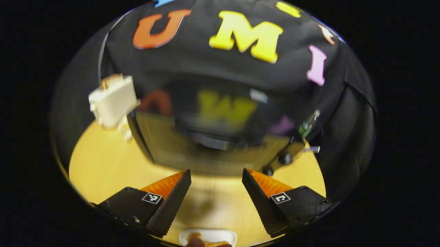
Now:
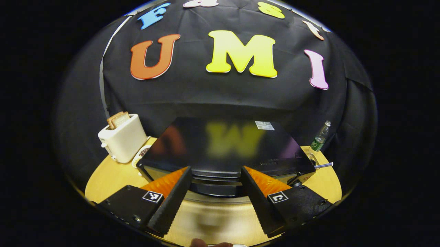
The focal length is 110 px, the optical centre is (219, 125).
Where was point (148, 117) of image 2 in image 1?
[141, 83]
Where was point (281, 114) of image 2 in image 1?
[274, 97]
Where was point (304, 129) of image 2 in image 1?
[293, 116]
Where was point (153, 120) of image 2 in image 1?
[146, 86]
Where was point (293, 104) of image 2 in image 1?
[287, 90]
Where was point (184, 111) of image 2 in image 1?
[178, 81]
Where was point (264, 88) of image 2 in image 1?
[262, 69]
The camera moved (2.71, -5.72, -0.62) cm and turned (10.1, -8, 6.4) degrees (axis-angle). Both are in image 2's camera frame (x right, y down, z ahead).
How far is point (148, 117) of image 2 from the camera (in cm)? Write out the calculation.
Same point in image 1: (141, 83)
Lens distortion: too large to triangulate
Depth by eye ≈ 53.0 cm
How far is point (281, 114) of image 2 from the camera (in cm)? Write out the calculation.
Same point in image 1: (274, 97)
Lens distortion: too large to triangulate
Depth by eye ≈ 55.1 cm
